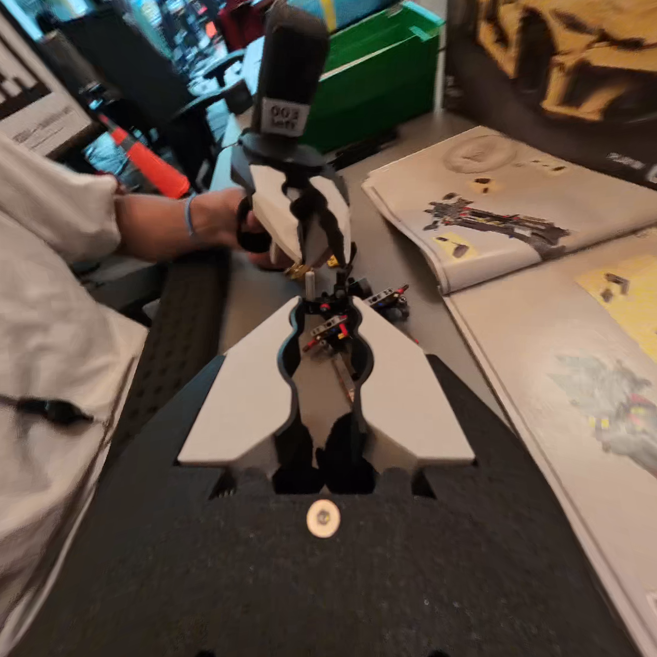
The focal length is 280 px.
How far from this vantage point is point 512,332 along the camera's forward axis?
0.732ft

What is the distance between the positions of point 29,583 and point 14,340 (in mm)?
211

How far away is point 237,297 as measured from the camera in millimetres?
360

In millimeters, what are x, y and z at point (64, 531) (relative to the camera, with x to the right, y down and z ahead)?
(-239, 185, 250)

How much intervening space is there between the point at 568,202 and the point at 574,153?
0.080m

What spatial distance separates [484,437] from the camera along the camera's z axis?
0.068 meters

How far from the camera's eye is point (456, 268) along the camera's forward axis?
24.6 centimetres

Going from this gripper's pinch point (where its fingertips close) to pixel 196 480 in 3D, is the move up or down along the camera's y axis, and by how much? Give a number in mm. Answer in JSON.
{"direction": "down", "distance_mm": 48}

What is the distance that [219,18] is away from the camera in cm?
226.9

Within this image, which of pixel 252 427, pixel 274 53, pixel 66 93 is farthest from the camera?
pixel 66 93

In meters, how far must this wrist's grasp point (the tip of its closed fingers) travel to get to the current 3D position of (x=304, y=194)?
0.122

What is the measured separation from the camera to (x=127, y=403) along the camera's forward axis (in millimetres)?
290

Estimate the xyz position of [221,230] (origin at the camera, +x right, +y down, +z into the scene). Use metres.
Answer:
(-0.128, -0.116, 0.329)

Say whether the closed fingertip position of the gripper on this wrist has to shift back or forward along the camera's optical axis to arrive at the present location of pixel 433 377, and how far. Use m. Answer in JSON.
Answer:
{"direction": "back", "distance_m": 0.067}

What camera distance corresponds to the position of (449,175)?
0.354 m

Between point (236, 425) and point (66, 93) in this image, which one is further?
point (66, 93)

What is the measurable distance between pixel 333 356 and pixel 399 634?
0.229 meters

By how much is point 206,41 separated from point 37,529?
268.93 inches

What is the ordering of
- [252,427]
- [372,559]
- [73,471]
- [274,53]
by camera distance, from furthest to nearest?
1. [73,471]
2. [274,53]
3. [252,427]
4. [372,559]

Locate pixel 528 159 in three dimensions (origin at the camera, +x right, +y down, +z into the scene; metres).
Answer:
(0.236, -0.200, 0.325)

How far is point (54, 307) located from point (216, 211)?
20.2cm

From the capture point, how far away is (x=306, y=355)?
0.278 meters

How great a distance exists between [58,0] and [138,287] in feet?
21.513

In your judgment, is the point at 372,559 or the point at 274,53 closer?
the point at 372,559

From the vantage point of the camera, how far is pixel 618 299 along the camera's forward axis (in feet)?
0.691

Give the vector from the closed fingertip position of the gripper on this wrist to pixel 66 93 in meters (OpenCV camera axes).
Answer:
(-0.554, -0.483, 0.433)

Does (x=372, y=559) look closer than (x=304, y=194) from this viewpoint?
Yes
